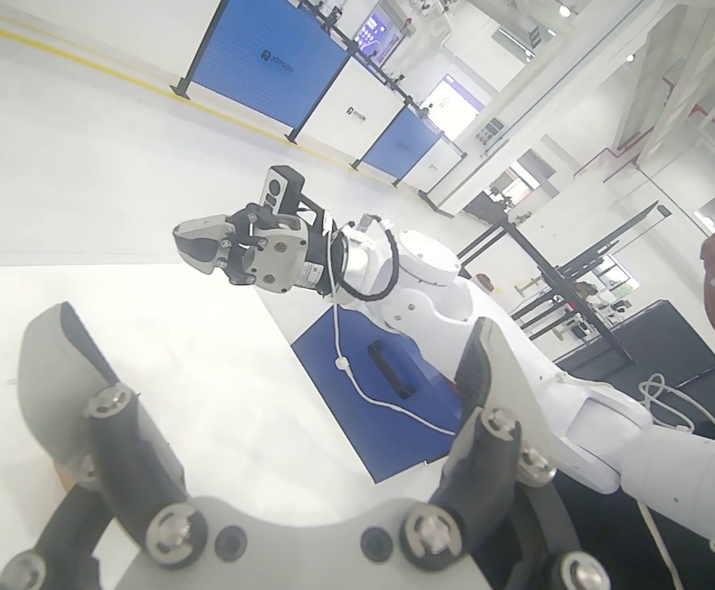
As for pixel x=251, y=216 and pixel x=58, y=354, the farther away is pixel x=251, y=216.
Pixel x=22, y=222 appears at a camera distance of 1.137 m.
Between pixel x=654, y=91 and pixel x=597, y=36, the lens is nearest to pixel x=597, y=36.
